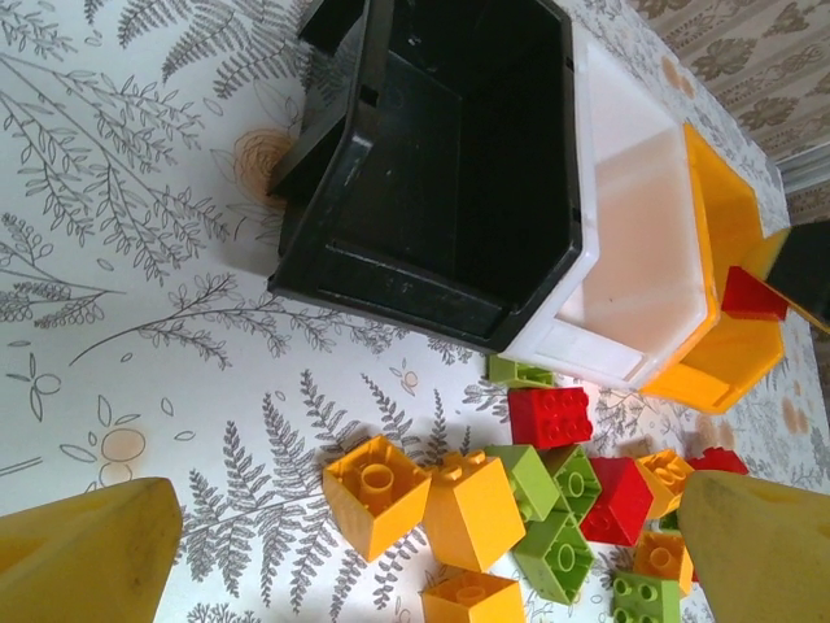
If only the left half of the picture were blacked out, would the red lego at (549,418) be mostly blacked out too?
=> no
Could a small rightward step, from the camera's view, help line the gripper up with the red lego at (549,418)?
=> yes
